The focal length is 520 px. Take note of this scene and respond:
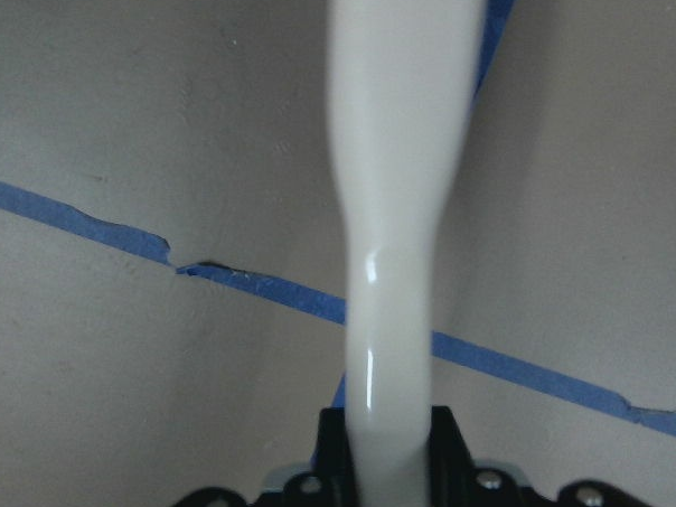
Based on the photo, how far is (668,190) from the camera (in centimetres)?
18.6

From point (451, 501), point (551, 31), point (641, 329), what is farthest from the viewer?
point (641, 329)

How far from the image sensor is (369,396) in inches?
5.26

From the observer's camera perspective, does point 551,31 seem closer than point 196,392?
Yes

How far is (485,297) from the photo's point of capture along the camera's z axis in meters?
0.199

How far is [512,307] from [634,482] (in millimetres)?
96

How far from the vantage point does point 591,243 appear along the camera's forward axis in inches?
7.57

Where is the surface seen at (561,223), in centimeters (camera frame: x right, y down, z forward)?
(8.3, -1.1, 19.1)

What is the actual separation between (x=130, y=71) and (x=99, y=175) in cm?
4.0

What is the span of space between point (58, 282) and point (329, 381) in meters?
0.113

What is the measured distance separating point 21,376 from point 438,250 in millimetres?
176

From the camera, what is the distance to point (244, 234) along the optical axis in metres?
0.197

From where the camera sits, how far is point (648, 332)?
0.199 m

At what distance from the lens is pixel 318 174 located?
0.190 metres

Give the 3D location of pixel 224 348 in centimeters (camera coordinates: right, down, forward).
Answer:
(-4.5, 3.8, 20.8)

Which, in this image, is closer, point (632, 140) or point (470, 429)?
point (632, 140)

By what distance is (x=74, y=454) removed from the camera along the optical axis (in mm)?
221

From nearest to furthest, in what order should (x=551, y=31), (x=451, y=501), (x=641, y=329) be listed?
(x=451, y=501)
(x=551, y=31)
(x=641, y=329)

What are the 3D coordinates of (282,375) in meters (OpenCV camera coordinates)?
(-0.022, 0.049, 0.209)

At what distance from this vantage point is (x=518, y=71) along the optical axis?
17.9 cm

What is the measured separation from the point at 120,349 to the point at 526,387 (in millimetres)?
164

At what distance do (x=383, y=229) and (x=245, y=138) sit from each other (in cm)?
8.0
